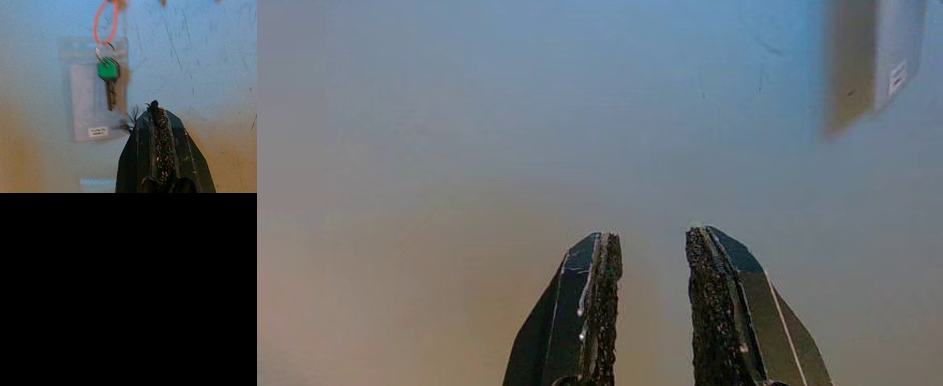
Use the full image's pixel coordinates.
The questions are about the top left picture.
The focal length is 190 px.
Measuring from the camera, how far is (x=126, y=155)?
0.257ft

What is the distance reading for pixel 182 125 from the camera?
90mm

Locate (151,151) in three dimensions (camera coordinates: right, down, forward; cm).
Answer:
(0.9, 2.2, 7.7)

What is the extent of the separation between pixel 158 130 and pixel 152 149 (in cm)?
1.2

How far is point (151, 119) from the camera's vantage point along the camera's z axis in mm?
96

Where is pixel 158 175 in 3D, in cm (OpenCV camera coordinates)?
(1.1, 2.8, 6.9)

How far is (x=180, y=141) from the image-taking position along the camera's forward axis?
0.267 ft

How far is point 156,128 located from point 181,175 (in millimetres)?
25

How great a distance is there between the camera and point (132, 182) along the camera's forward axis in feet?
0.225

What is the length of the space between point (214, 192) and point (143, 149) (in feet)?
0.096

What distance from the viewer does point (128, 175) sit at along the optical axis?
2.80 inches

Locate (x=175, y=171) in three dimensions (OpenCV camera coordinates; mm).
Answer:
(17, 27, 70)

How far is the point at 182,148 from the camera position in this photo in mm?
78

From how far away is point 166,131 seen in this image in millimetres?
87

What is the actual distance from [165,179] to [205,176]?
1.5 centimetres

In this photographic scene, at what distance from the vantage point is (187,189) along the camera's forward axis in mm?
69
